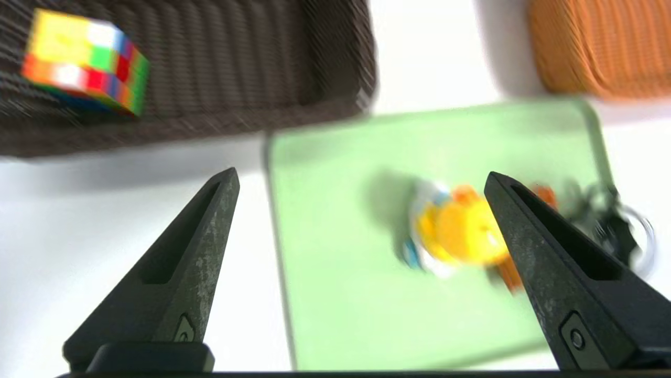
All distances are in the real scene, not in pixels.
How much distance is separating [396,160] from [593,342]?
0.299 m

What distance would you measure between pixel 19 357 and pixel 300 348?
240mm

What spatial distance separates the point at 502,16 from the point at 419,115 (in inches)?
7.03

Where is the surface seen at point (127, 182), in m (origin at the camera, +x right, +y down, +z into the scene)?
(-0.199, -0.008, 0.322)

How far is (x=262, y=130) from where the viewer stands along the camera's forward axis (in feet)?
0.824

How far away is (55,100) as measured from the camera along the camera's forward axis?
0.941ft

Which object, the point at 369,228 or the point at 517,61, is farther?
the point at 517,61

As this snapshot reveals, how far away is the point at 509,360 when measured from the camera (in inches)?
13.80

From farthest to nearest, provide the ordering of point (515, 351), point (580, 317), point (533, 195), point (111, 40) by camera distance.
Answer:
point (515, 351)
point (111, 40)
point (533, 195)
point (580, 317)

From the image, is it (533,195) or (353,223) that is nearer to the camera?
(533,195)

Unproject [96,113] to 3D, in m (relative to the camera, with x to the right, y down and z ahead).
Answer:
(-0.220, -0.072, 0.310)

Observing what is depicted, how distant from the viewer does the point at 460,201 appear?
26.2cm

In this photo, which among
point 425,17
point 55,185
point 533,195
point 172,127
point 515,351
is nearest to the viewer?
point 533,195

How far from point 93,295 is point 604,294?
1.208 feet

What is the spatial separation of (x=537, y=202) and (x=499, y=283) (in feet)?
0.990

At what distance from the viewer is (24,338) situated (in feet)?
0.954

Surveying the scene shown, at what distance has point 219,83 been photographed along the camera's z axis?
1.095 feet

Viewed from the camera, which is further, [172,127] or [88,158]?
[88,158]

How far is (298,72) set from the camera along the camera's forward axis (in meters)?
0.348

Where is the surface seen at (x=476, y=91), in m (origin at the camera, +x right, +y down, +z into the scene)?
(0.164, -0.116, 0.391)

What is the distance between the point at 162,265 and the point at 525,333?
0.392 meters

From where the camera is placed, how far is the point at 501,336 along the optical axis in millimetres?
353

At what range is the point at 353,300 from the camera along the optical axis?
1.101ft
